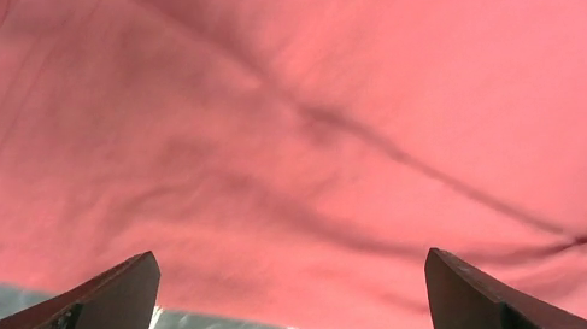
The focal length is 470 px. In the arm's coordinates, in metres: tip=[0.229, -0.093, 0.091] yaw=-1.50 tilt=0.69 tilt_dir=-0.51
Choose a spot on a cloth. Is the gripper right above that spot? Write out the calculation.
Cloth: at (286, 104)
Spot straight below the gripper: (216, 194)
Gap right in the image ≈ 0.035 m
Gap up in the image ≈ 0.041 m
Image right, in the arm's axes = (cos(yaw), sin(yaw)) = (cos(-1.50), sin(-1.50)) = (0.071, -0.997)
Image up, in the arm's axes = (-sin(yaw), cos(yaw)) = (0.997, 0.071)
Move = gap right × image right + gap up × image up = 0.035 × (0.071, -0.997) + 0.041 × (0.997, 0.071) = (0.043, -0.032) m
Goal = tip + move = (0.229, -0.093) + (0.043, -0.032) = (0.272, -0.125) m
Length of the move = √(0.043² + (-0.032)²) = 0.054 m
Lined up (within 0.02 m)? 0.054 ≥ 0.02, so no
